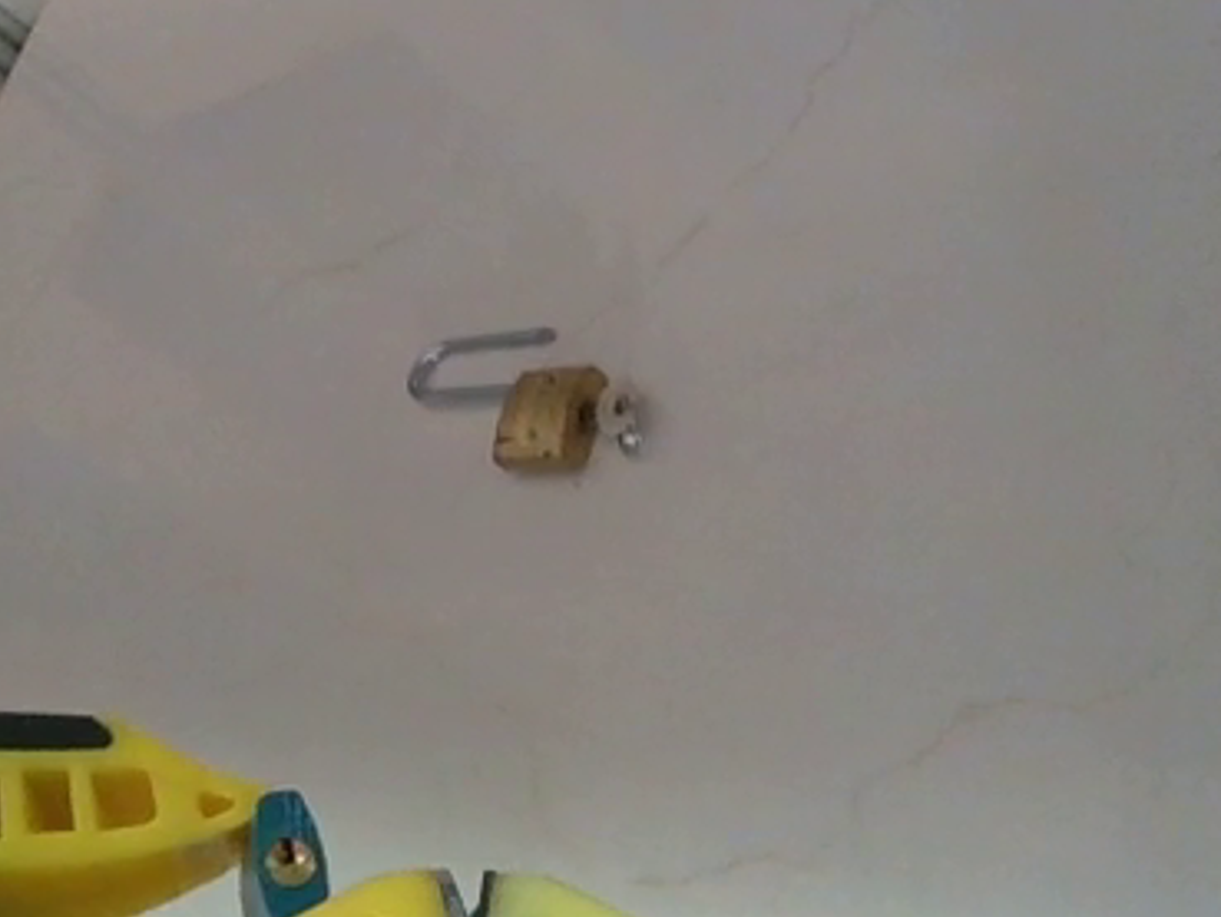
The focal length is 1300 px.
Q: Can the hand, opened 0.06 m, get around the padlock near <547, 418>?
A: yes
